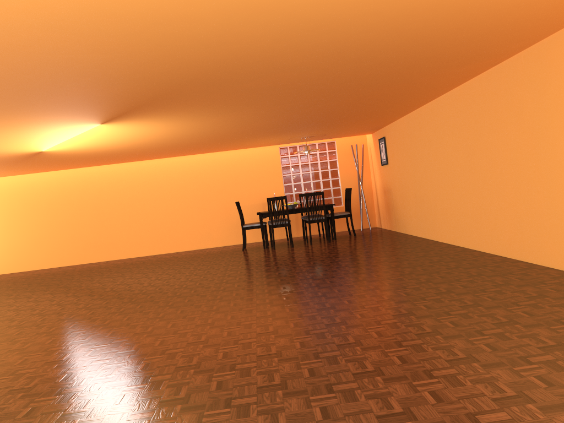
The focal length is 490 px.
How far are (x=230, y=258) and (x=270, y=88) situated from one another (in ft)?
11.4

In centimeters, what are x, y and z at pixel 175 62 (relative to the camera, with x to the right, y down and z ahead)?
(-66, -93, 303)

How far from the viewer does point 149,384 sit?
2317 mm

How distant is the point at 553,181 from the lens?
366cm

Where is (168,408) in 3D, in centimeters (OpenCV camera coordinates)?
(-47, 81, 202)

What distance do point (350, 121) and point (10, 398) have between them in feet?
17.8

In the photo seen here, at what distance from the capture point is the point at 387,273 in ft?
14.5

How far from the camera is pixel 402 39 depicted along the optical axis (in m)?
3.13

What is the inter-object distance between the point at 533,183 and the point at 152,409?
334 cm

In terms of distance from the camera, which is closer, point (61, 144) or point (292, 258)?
point (61, 144)

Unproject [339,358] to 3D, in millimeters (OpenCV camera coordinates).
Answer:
(276, 710, 2364)

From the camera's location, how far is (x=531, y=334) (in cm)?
237

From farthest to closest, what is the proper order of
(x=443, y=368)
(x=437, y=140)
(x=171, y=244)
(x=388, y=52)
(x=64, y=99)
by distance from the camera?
(x=171, y=244)
(x=437, y=140)
(x=64, y=99)
(x=388, y=52)
(x=443, y=368)

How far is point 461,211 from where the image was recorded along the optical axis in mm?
5369

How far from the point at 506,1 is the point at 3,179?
886 cm

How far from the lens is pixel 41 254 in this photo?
29.4ft

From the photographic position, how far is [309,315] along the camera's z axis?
3242 millimetres

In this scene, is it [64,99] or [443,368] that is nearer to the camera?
[443,368]

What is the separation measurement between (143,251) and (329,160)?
3.86 metres

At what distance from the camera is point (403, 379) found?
6.63ft

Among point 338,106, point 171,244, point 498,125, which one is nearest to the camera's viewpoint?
point 498,125

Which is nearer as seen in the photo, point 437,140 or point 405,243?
point 437,140

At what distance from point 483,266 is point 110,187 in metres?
6.91
